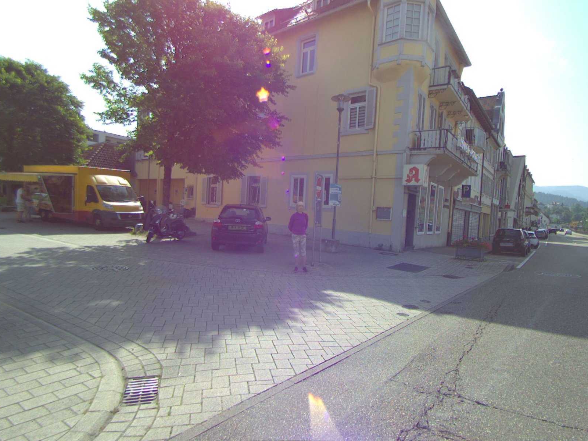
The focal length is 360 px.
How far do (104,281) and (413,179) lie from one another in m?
11.5

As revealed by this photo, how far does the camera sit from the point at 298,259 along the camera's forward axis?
31.5ft

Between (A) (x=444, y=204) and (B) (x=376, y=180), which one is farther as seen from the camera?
(A) (x=444, y=204)

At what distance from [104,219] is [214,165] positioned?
18.7ft

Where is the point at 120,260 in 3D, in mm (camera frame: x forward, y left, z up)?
(9036, 4338, -958)

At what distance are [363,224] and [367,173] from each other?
218 cm

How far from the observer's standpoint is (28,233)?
12890 millimetres

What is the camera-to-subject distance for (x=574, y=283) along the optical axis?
9006 millimetres

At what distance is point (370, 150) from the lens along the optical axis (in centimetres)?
1566

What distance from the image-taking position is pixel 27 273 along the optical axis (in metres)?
7.06

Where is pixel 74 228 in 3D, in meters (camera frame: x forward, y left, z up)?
(15.41, 9.38, -0.31)

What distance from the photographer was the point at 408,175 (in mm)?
14376

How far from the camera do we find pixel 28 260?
27.5 ft

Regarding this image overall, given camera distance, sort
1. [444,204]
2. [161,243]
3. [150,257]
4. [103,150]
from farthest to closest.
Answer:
1. [103,150]
2. [444,204]
3. [161,243]
4. [150,257]

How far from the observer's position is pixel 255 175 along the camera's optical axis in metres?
23.7

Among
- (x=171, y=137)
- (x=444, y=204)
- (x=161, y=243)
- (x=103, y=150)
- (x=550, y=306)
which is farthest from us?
(x=103, y=150)

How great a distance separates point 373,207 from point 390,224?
1036 mm

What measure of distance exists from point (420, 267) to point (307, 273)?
166 inches

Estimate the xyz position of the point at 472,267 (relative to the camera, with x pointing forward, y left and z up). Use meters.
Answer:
(11.61, -5.71, -1.45)

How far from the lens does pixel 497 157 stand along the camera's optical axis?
4174cm

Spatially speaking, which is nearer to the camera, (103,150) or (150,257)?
(150,257)

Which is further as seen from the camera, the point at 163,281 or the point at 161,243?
the point at 161,243

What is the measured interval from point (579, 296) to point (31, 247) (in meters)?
13.5
